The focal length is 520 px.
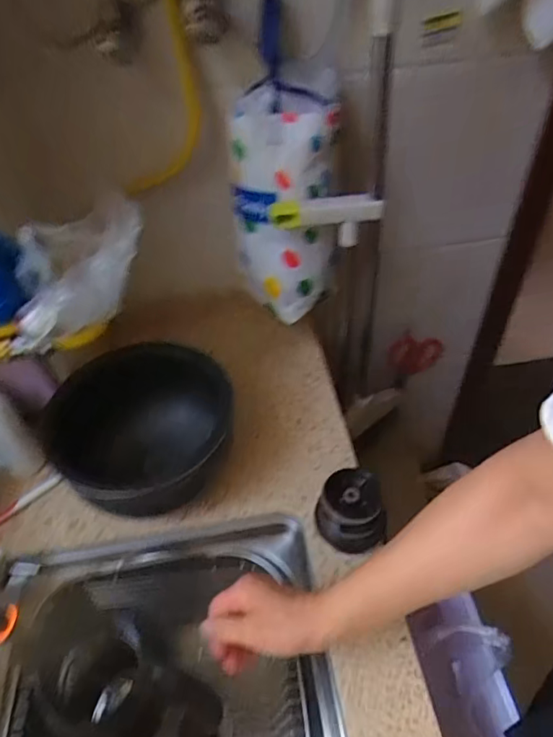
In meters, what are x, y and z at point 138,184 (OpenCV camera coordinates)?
(-0.209, -0.280, 0.789)

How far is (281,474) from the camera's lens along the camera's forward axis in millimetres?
697

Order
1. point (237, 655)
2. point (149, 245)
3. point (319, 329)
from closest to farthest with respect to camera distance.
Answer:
point (237, 655), point (149, 245), point (319, 329)

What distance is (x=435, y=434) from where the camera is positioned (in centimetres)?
132.5

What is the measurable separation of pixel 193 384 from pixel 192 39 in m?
0.41

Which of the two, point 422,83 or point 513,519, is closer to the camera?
point 513,519

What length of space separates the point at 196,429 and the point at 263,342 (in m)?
0.21

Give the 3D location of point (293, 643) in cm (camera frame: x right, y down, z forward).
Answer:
(1.5, 24.2, 45.8)

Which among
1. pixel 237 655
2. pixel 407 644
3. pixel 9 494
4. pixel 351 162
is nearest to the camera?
pixel 237 655

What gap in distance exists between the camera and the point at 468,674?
60.9cm

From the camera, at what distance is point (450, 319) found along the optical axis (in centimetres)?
106.9

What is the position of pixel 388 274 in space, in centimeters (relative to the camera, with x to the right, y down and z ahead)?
(19.7, -16.6, 91.8)

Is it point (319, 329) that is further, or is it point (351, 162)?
point (319, 329)

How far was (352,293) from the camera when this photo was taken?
3.115 ft

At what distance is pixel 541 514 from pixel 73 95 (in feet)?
2.27

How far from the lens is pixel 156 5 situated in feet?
1.77

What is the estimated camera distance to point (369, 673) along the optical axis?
0.54 m

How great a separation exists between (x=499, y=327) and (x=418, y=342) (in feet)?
0.72

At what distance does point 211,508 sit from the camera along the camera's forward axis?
26.17 inches

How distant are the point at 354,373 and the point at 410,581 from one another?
0.72m

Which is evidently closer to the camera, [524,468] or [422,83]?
[524,468]

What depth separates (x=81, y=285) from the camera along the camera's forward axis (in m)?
0.52

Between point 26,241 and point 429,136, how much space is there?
625 millimetres
